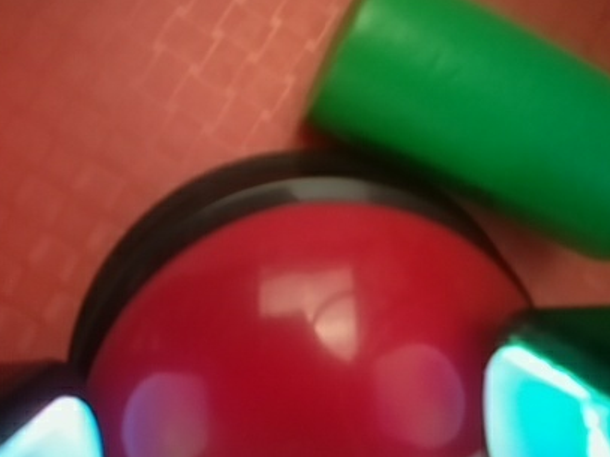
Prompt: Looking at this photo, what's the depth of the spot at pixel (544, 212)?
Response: 7.6cm

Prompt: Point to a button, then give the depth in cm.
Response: (300, 403), 6.6cm

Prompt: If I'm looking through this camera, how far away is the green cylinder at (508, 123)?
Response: 7.0cm

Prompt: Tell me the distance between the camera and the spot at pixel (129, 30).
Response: 8.9cm

